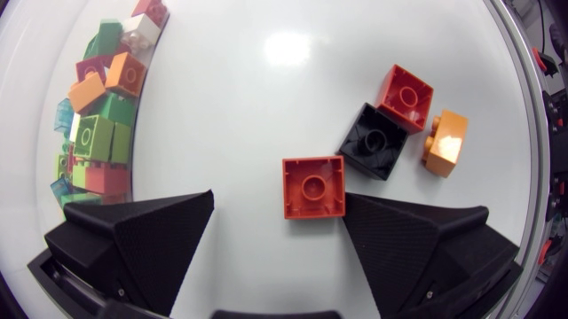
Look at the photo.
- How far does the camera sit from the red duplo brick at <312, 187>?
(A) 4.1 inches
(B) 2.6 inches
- (A) 4.1 inches
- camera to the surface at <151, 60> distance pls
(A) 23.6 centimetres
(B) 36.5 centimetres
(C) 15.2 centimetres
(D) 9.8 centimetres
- (C) 15.2 centimetres
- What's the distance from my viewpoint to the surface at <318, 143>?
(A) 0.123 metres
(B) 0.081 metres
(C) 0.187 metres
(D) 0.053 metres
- (A) 0.123 metres
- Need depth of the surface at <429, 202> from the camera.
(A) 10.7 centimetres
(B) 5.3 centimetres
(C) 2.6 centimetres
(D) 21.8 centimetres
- (A) 10.7 centimetres
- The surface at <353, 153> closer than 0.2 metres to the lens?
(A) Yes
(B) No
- (A) Yes
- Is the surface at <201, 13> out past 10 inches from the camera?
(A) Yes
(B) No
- (B) No
